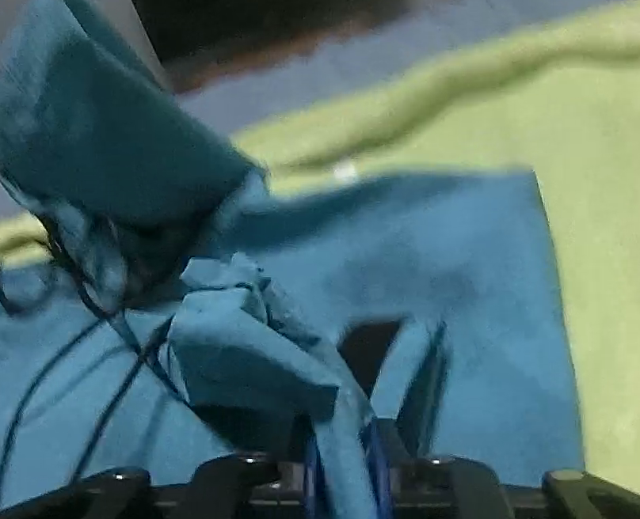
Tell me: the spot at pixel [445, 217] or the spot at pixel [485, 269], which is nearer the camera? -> spot at pixel [485, 269]
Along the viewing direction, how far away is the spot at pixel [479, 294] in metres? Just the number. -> 0.264
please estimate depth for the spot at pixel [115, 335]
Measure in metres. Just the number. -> 0.382
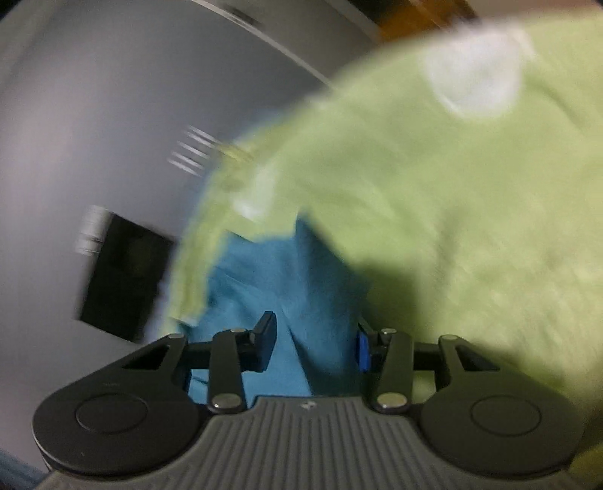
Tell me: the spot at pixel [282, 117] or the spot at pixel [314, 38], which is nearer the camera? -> spot at pixel [282, 117]
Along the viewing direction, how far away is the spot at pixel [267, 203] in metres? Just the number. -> 0.349
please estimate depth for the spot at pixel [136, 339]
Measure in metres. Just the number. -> 1.604
